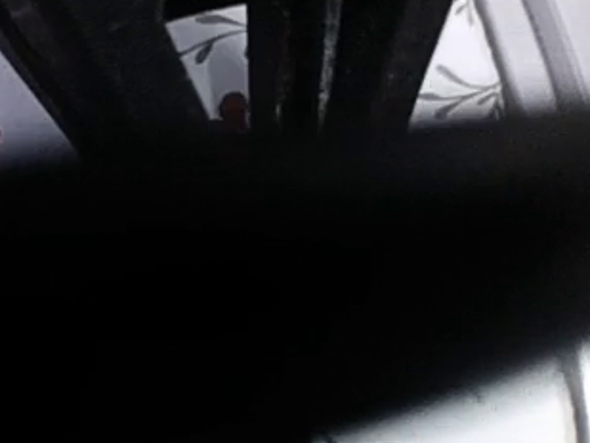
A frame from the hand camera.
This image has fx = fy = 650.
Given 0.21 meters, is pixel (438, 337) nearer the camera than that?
yes
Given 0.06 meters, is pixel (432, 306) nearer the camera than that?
no
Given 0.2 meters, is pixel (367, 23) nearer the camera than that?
yes
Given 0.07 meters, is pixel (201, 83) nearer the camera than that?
no
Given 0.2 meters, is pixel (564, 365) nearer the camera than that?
yes
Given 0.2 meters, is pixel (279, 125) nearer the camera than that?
yes
